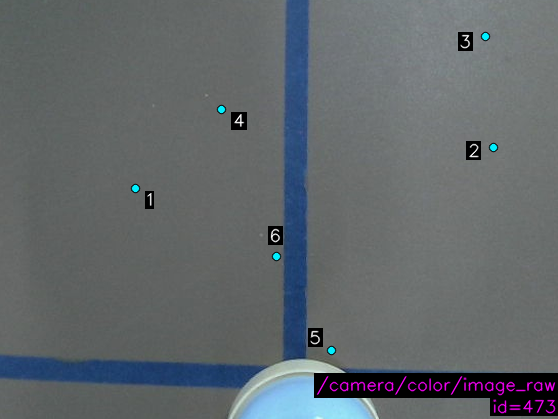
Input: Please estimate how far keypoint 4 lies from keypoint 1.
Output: 5.1 cm
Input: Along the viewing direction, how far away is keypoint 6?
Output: 20.2 cm
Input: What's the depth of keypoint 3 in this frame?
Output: 20.4 cm
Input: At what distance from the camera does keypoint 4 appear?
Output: 20.5 cm
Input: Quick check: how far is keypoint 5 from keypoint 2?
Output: 11.1 cm
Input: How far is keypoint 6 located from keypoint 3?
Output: 13.0 cm
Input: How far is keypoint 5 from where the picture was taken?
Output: 20.0 cm
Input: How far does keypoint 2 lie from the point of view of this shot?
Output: 20.2 cm
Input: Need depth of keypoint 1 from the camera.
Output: 20.5 cm
